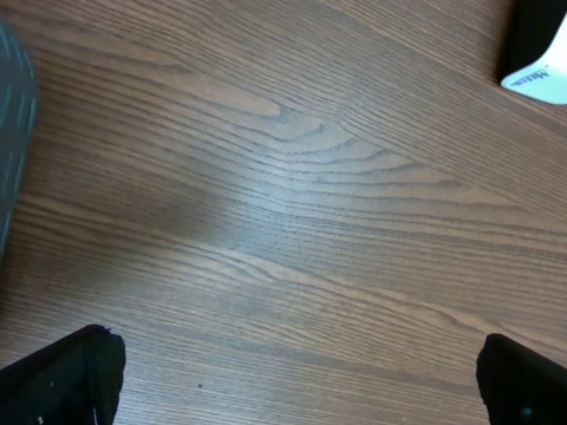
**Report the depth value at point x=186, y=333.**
roughly 311 millimeters

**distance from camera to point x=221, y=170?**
roughly 303 millimeters

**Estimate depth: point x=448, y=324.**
roughly 373 millimeters

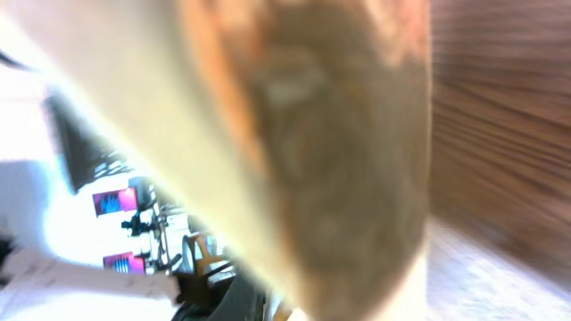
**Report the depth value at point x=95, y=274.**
roughly 355 millimeters

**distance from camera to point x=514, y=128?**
roughly 158 millimeters

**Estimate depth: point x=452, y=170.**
roughly 191 millimeters

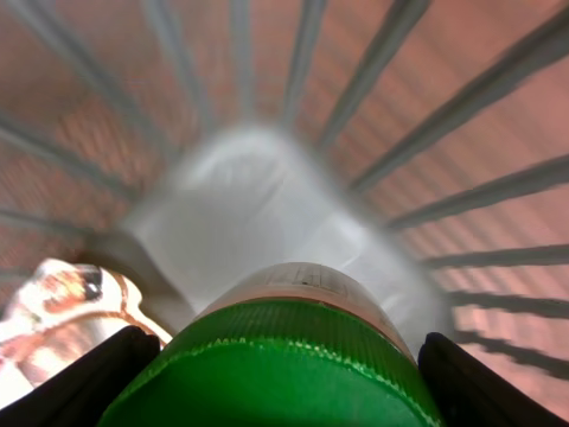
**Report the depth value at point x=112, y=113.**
roughly 178 millimeters

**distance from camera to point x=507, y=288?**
roughly 201 millimeters

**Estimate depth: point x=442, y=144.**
roughly 156 millimeters

